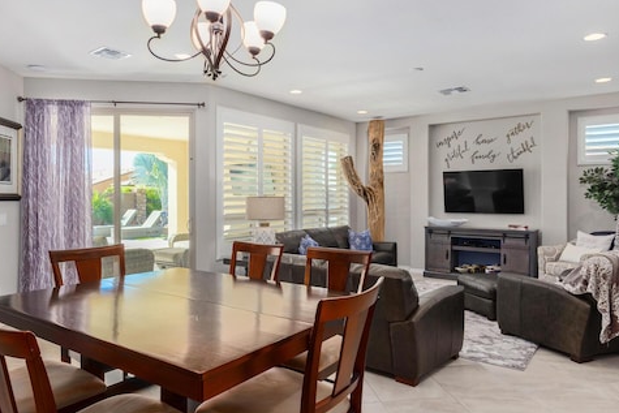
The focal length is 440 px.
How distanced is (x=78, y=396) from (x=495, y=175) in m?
6.44

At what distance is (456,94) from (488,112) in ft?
3.99

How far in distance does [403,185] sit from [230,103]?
12.3ft

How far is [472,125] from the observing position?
722 cm

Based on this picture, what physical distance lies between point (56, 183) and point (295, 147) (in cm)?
331

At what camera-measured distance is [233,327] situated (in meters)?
1.77

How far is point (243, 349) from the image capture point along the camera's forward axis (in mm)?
1509

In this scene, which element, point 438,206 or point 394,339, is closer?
point 394,339

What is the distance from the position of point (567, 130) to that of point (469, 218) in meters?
1.88

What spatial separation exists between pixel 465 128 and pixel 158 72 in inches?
194

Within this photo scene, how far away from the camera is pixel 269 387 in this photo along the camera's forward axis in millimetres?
1871

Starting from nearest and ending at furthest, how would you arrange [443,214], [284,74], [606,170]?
1. [284,74]
2. [606,170]
3. [443,214]

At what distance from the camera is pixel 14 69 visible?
453 cm

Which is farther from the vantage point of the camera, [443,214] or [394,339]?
[443,214]

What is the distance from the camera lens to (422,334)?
320cm

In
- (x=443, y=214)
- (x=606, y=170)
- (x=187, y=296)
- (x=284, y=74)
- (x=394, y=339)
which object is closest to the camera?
(x=187, y=296)

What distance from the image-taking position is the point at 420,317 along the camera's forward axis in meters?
3.17

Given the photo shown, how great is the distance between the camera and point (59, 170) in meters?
4.82

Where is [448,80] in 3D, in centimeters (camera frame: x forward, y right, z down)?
(525, 165, -150)

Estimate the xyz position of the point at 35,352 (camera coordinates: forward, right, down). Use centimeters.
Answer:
(117, -73, 39)

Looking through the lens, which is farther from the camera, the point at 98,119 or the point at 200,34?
the point at 98,119

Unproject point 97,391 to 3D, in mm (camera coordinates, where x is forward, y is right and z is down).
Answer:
(1960, -943, 820)

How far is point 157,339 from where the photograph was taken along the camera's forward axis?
161 centimetres
